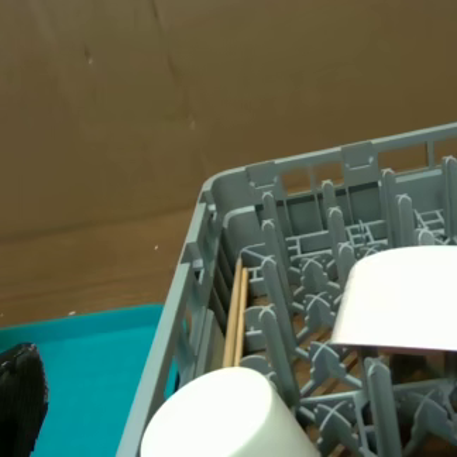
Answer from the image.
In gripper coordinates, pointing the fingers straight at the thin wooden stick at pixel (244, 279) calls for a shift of 0.017 m to the left and 0.165 m down.
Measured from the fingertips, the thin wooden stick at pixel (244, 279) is 0.320 m away.
